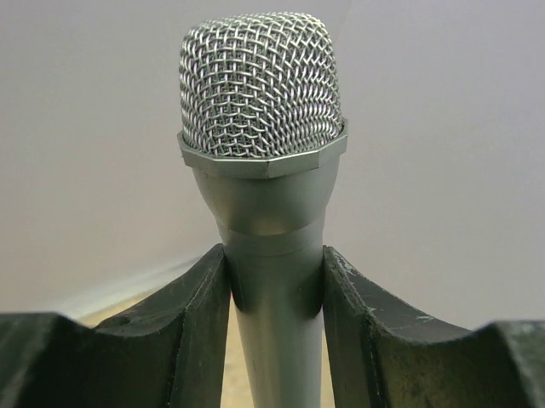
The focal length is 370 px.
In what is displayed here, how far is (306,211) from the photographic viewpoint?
107mm

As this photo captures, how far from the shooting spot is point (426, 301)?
0.502m

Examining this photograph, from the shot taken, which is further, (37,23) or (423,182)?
(423,182)

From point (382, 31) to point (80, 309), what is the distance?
57.4 centimetres

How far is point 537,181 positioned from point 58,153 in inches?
19.00

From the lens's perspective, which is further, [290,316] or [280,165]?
[290,316]

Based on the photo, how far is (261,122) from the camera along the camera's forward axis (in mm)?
94

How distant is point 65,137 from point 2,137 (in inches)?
2.00

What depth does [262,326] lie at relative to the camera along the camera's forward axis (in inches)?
5.22

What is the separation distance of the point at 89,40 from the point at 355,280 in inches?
12.29

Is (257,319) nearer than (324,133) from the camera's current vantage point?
No

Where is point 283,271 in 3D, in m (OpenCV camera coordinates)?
(0.004, 0.022, 0.119)

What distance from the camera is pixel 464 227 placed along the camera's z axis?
1.443ft

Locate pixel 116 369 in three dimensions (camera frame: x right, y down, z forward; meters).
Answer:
(-0.021, 0.023, 0.050)

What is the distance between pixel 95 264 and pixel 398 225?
42.6 centimetres

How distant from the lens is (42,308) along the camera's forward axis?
20.23 inches

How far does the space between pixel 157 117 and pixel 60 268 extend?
0.243 metres

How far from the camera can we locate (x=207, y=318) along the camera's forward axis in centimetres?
9.9

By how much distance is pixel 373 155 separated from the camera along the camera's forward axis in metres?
0.517

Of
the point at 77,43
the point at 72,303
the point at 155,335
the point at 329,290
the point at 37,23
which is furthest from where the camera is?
the point at 72,303

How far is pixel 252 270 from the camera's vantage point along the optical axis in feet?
0.394

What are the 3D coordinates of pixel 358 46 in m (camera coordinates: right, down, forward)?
(0.116, -0.211, 0.494)

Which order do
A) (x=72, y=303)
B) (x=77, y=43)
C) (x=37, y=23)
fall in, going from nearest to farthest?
(x=37, y=23), (x=77, y=43), (x=72, y=303)
